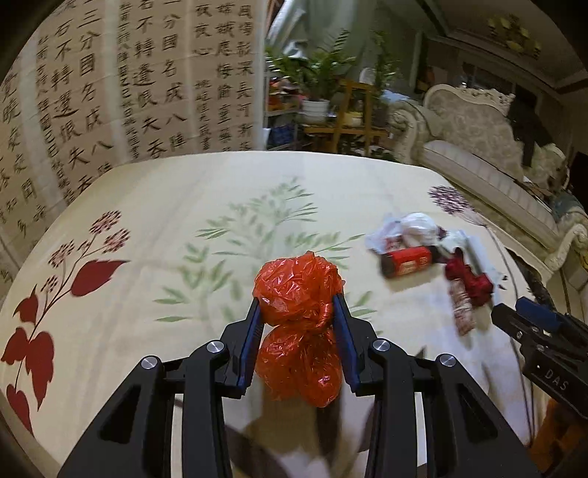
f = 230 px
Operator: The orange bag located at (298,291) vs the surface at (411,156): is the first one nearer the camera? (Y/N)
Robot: Y.
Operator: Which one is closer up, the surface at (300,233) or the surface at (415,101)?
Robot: The surface at (300,233).
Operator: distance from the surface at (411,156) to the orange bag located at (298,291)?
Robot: 168.6cm.
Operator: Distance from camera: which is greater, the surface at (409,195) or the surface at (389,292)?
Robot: The surface at (409,195).
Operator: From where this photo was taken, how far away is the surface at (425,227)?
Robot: 20.3cm.
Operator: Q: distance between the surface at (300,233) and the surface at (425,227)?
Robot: 13.2cm.
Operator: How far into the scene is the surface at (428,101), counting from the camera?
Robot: 165.0cm.
